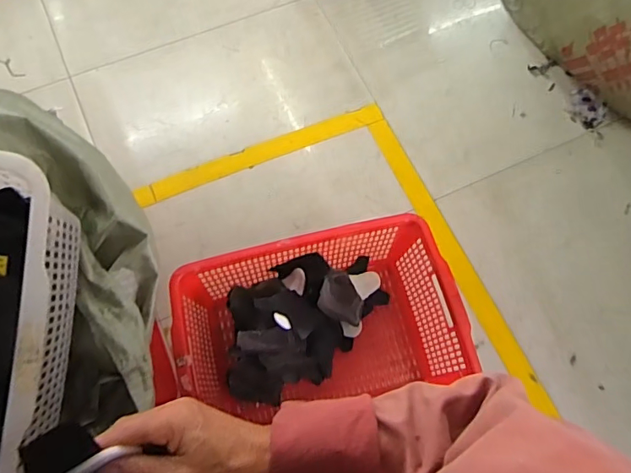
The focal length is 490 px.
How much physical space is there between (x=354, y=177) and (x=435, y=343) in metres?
0.513

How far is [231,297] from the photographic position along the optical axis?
1.076m

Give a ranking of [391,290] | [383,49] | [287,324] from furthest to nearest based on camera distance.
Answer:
[383,49], [391,290], [287,324]

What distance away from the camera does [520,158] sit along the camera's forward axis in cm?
137.1

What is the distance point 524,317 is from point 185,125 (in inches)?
41.04

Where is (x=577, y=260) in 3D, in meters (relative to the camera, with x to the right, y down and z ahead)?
(0.695, 0.064, 1.287)

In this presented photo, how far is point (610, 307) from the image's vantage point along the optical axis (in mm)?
1243

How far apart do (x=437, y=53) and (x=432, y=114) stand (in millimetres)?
223

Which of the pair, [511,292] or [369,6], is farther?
[369,6]

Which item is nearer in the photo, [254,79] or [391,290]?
[391,290]

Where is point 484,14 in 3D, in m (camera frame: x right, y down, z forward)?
(0.537, -0.704, 1.541)

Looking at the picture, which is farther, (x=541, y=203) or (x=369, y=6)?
(x=369, y=6)

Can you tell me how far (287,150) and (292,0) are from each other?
511mm

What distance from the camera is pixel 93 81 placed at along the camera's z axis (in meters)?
1.414

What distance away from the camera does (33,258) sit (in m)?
0.515

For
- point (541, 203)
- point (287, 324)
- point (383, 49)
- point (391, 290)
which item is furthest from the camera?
point (383, 49)

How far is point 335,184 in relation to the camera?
1362mm

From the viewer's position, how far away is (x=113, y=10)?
148.9 cm

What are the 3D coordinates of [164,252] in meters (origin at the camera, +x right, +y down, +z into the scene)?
(-0.387, 0.040, 1.244)

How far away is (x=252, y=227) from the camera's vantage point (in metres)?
1.301

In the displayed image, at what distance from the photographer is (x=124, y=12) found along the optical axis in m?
1.489

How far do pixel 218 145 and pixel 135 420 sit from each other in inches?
42.10

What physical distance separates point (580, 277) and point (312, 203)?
0.733 m
